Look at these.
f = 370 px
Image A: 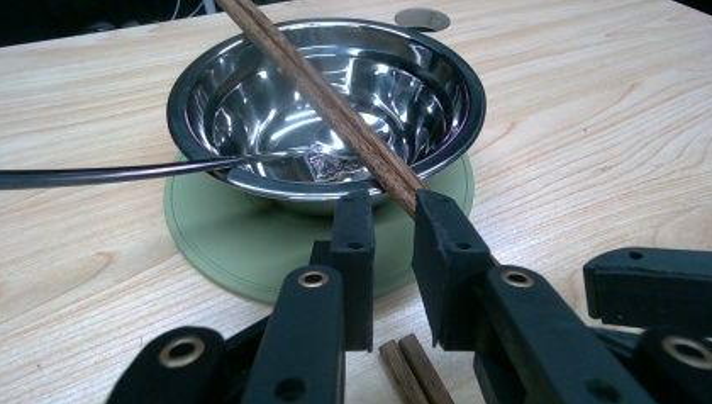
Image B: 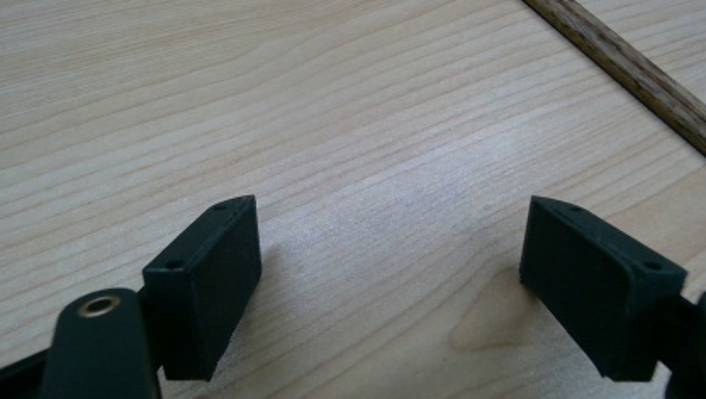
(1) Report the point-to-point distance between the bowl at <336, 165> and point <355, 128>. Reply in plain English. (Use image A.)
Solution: Around 0.059 metres.
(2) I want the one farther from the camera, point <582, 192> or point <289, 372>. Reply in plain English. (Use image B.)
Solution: The more distant is point <582, 192>.
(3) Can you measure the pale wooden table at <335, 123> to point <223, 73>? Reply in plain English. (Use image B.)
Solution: Best guess: 0.050 metres.
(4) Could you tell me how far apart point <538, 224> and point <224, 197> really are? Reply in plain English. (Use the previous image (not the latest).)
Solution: Roughly 0.155 metres in a straight line.
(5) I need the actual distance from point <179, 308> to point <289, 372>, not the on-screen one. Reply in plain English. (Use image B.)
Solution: They're about 0.040 metres apart.
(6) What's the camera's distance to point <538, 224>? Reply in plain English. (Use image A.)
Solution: About 0.179 metres.
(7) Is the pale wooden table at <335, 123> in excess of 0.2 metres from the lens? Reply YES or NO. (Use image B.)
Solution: NO
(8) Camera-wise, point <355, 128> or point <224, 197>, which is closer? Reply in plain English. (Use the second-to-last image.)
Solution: Point <355, 128> is the nearer one.
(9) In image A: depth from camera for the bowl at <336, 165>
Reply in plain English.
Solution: I'd estimate 0.185 metres.
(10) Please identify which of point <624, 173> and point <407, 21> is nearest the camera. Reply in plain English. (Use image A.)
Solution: It's point <624, 173>.
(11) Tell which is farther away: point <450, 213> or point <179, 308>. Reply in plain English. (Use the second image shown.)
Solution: I think point <450, 213>.
